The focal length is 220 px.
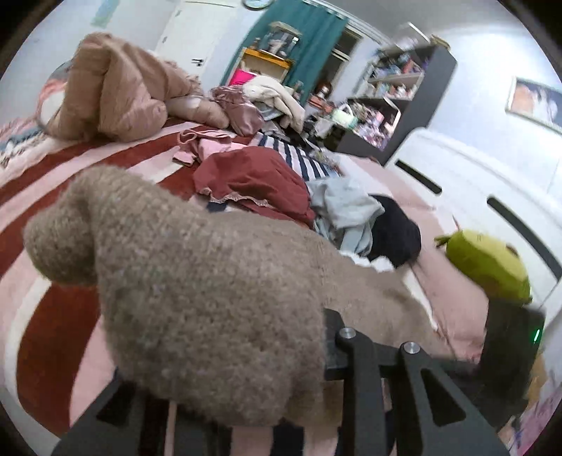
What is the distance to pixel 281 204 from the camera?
0.401 m

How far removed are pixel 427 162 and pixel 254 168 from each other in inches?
48.30

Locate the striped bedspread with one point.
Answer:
[42, 196]

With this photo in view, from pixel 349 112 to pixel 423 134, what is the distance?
912mm

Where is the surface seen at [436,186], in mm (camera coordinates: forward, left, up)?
(957, -888, 286)

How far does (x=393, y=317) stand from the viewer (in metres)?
0.221

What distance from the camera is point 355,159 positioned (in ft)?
4.298

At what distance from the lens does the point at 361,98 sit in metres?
2.049

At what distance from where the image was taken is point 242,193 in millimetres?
401

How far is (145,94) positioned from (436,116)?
188.9cm

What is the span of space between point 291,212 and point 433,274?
16.99 inches

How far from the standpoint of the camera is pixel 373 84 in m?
1.908

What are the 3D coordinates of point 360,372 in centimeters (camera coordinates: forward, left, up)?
(5.6, -2.6, -4.4)

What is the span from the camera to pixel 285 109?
1593 mm

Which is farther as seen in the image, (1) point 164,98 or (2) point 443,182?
(2) point 443,182

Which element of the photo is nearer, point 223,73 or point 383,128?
point 383,128

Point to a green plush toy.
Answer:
(488, 263)

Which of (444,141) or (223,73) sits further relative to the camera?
(223,73)

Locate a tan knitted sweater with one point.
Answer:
(196, 288)

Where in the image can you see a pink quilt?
[116, 95]

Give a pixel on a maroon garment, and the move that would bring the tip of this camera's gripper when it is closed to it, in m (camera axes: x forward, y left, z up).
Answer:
(253, 182), offset (0.268, 0.051, 0.137)

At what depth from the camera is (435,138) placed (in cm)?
104.2
